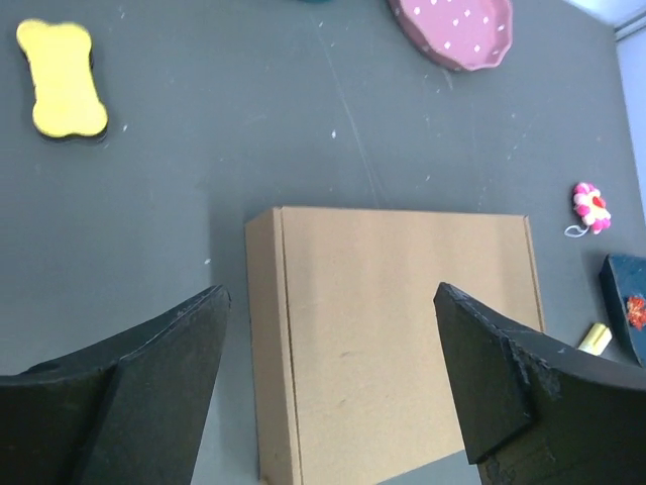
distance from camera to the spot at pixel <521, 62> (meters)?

Approx. 0.523 meters.

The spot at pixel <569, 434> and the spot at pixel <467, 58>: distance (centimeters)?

Approx. 47.4 centimeters.

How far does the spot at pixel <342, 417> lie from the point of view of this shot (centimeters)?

Approx. 24.8 centimeters.

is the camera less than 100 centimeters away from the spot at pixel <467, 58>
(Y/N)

Y.

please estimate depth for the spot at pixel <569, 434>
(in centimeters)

Approx. 6.5 centimeters.

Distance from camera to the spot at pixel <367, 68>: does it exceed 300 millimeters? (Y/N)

Y.

